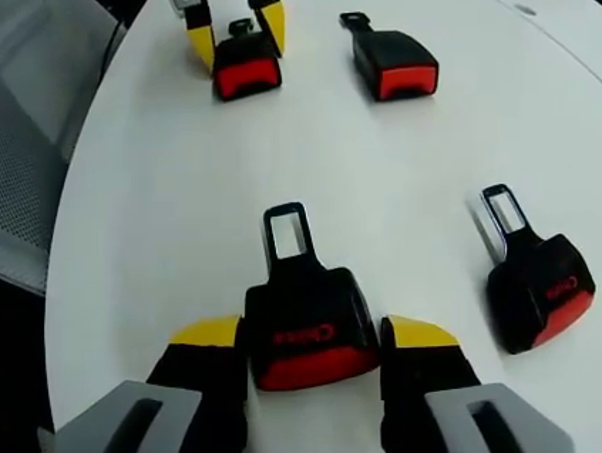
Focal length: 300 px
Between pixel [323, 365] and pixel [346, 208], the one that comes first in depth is pixel [323, 365].
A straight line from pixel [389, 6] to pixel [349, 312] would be 0.349 m long.
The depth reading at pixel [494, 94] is 0.188 m.
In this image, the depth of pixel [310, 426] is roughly 0.110 m.
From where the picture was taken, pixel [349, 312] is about 0.109 m away.
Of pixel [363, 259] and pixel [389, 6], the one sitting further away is pixel [389, 6].
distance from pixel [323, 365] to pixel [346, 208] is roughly 0.084 m
